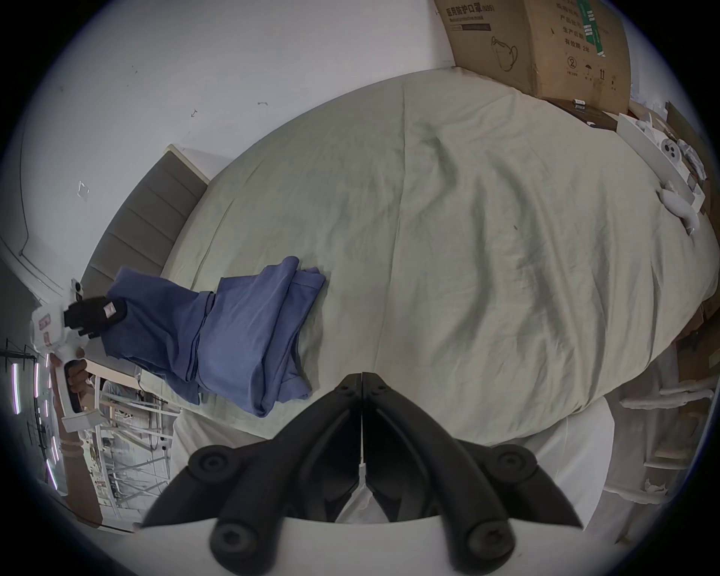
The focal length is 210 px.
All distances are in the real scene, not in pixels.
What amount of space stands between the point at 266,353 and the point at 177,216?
1091 millimetres

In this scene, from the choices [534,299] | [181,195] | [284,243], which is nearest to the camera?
[534,299]

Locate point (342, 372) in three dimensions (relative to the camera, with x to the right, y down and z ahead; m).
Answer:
(-0.017, 0.080, 0.194)

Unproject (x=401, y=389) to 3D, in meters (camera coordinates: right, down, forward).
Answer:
(0.036, 0.086, 0.167)

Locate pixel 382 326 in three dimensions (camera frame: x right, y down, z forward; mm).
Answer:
(21, 36, 197)

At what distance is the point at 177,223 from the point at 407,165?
111.5 cm

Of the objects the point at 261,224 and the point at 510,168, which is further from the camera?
the point at 261,224

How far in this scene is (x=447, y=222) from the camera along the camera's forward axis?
0.708ft

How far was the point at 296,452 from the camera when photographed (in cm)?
5.0

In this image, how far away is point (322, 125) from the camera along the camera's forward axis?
538mm

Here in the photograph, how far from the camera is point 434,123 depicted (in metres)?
0.315

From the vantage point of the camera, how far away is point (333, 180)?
0.339m

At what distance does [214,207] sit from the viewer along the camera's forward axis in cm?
60.6

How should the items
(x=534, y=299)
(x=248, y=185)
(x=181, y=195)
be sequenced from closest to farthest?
(x=534, y=299)
(x=248, y=185)
(x=181, y=195)

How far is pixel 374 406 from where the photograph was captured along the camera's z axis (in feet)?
0.252

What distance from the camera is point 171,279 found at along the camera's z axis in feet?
1.738

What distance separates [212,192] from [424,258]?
101.9 centimetres

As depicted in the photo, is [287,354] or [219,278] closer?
[287,354]

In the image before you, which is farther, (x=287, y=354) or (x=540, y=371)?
(x=287, y=354)

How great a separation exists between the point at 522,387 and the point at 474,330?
0.066 m

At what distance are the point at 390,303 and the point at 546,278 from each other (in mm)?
157

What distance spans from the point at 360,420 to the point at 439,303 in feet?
0.431

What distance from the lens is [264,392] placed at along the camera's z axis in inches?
7.87
